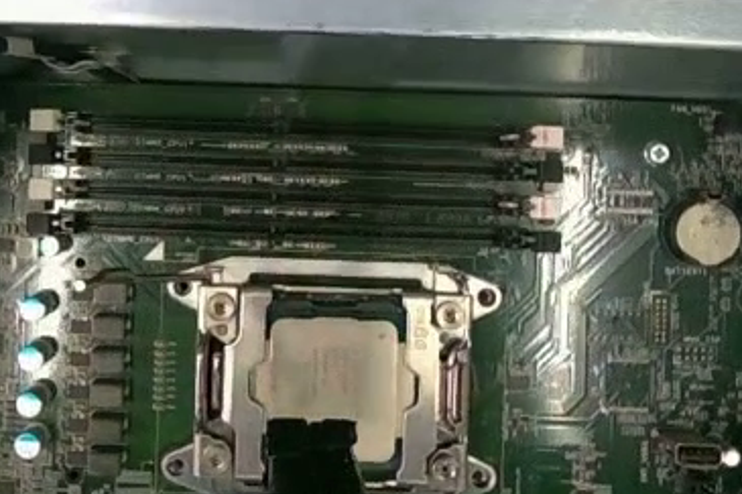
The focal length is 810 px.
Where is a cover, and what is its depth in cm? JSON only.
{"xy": [224, 362], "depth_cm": 24.3}
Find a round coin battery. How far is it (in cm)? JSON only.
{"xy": [708, 232], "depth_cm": 24.4}
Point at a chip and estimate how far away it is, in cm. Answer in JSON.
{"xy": [326, 381], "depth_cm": 24.1}
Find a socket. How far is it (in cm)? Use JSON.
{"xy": [484, 297], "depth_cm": 25.0}
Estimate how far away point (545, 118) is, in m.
0.250
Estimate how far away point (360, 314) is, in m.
0.243
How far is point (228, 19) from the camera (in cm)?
10.4
